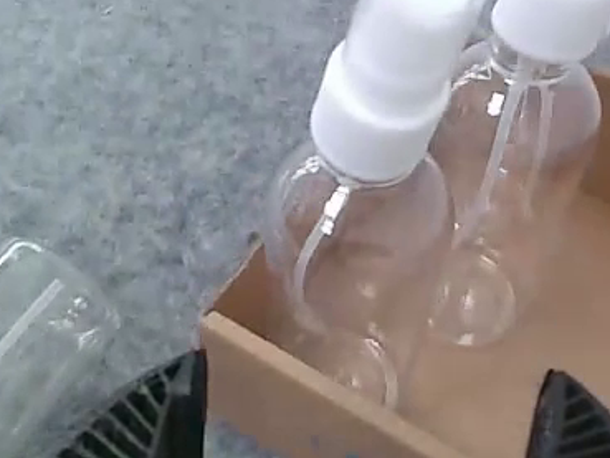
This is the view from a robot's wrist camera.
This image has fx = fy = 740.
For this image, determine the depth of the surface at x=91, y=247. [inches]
The surface at x=91, y=247 sits about 10.1 inches away.
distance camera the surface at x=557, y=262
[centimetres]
Depth: 27.2 centimetres.
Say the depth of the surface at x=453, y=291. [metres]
That's 0.246 metres.
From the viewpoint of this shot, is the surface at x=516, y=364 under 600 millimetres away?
Yes
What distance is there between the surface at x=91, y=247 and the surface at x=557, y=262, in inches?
The distance is about 6.5 inches.
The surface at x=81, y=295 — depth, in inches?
Around 9.6 inches.
